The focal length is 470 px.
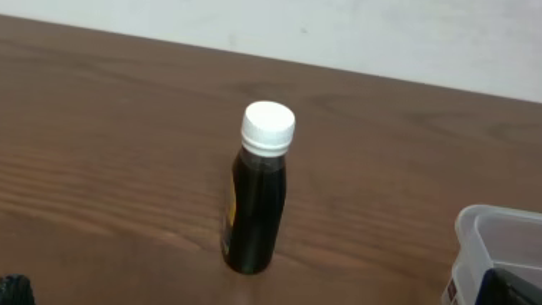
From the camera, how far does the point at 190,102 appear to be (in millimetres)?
489

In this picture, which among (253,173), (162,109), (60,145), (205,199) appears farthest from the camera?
(162,109)

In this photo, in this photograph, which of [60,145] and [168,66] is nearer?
[60,145]

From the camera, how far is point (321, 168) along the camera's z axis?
43.0 cm

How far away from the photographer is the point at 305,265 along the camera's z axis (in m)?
0.329

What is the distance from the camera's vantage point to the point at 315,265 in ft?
1.084

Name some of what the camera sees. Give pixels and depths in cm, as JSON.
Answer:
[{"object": "dark bottle", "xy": [259, 201], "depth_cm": 27.9}]

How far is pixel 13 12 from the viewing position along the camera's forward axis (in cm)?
60.0

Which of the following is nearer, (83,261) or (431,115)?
(83,261)

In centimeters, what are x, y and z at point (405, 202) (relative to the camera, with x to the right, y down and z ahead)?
(11.4, 4.2, 40.7)

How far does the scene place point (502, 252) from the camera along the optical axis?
25.3 centimetres

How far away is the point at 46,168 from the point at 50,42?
26.2cm

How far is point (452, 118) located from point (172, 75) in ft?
1.091

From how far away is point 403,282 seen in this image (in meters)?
0.331

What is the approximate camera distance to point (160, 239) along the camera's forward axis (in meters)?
0.325

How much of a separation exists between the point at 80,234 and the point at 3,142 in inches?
5.29

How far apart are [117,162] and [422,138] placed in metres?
0.315

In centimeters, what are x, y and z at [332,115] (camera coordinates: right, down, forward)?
(6.6, -4.1, 51.3)
